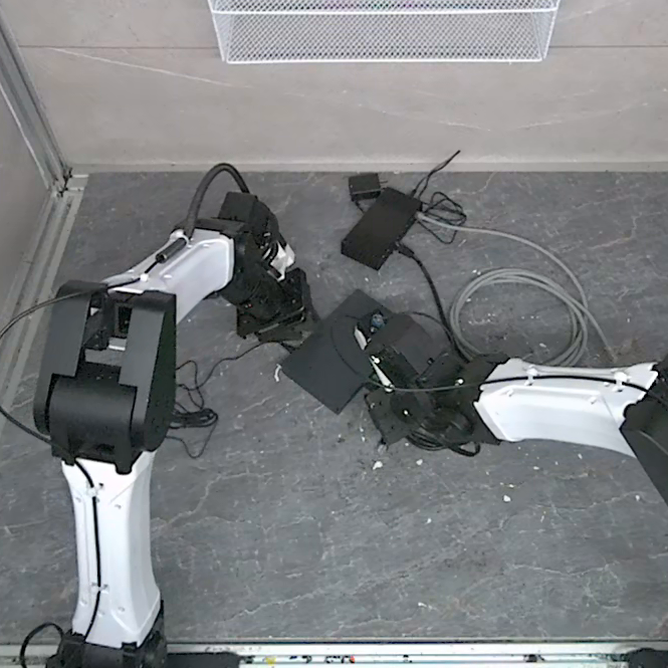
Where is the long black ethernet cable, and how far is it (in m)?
(399, 245), 1.122 m
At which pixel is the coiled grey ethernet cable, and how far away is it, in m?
(579, 305), 1.044 m
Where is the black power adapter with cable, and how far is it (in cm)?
(364, 187), 120.0 cm
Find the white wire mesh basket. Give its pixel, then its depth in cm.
(264, 8), 95.9 cm
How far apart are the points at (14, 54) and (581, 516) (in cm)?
100.8
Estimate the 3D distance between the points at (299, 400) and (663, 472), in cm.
54.8
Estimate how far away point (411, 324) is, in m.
0.752
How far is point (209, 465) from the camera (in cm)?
90.8
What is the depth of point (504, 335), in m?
1.030
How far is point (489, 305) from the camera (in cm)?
106.5
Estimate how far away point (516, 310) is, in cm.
105.4
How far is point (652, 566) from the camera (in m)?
0.834
